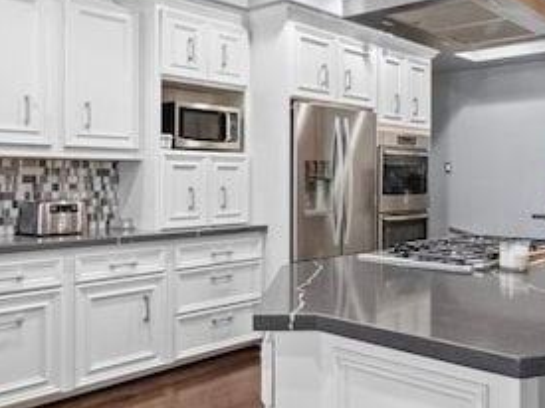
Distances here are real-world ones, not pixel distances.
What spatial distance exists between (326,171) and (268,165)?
1.30 ft

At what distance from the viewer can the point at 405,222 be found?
5114 mm

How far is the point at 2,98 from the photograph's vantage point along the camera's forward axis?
354 cm

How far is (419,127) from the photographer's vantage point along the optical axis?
526 cm

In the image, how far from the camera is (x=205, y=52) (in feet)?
13.8

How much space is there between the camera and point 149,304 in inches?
152

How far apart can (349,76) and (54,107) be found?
202 centimetres

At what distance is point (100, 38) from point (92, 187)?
905 millimetres

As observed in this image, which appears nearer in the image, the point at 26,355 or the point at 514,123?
the point at 26,355

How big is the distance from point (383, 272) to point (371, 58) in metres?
3.21

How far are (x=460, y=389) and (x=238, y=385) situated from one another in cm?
268

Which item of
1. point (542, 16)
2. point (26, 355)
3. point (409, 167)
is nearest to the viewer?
point (542, 16)

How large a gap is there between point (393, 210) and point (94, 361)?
2469 millimetres

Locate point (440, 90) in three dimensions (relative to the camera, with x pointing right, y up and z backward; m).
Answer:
(1.86, 1.26, -6.85)

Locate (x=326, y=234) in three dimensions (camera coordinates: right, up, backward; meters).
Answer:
(0.39, -0.21, -4.47)

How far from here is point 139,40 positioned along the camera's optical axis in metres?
4.07

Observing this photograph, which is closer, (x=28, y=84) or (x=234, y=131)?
(x=28, y=84)

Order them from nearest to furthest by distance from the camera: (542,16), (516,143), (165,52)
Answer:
(542,16) → (165,52) → (516,143)

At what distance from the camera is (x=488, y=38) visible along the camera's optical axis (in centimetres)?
282

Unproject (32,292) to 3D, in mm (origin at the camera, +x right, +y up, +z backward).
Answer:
(-1150, -433, -3394)

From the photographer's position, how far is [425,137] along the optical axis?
211 inches

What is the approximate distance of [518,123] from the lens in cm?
619
